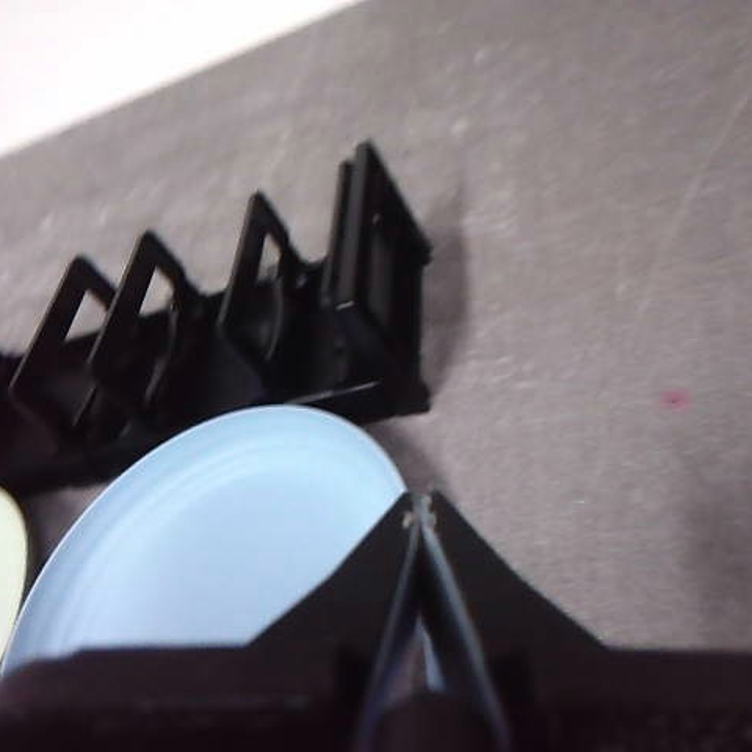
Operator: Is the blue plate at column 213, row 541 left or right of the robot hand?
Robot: Left
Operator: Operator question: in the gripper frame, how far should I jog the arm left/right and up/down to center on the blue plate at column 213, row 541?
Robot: Left by 10.0 centimetres / down by 12.5 centimetres
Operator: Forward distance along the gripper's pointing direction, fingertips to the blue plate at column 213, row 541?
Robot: 18.3 centimetres
